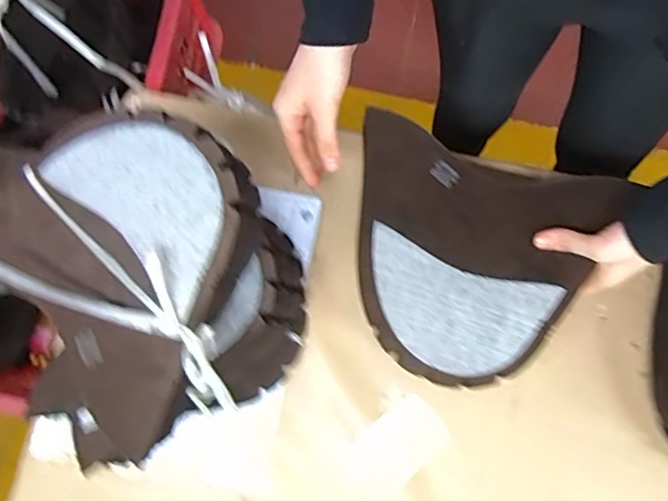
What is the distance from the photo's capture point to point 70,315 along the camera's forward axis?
41.5cm

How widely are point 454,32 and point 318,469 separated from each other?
46.4 centimetres

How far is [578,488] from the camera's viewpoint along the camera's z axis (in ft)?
1.665

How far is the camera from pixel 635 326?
521 millimetres

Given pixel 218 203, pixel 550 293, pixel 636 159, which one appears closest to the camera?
pixel 218 203

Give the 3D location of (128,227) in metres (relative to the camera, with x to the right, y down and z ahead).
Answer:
(-0.151, -0.017, 0.399)

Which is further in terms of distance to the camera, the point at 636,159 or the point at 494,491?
the point at 636,159

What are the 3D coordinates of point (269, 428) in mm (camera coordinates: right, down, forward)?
(-63, 175, 524)

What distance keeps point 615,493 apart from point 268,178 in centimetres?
46.2

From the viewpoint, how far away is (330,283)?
541 mm

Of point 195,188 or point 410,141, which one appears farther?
point 410,141

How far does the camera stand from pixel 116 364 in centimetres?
40.4

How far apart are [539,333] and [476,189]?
139mm

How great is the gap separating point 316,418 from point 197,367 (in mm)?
173

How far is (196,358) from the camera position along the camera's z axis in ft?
1.283

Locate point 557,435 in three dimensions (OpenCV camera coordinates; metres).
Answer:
(0.216, 0.179, 0.514)

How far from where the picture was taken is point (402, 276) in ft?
1.523

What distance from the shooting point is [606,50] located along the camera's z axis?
629 mm

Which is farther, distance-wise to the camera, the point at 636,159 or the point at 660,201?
the point at 636,159

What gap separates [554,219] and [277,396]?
30.7cm

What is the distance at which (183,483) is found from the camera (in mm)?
521

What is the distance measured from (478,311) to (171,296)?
0.250 meters

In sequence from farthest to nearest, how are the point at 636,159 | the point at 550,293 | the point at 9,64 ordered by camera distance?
the point at 636,159 → the point at 9,64 → the point at 550,293
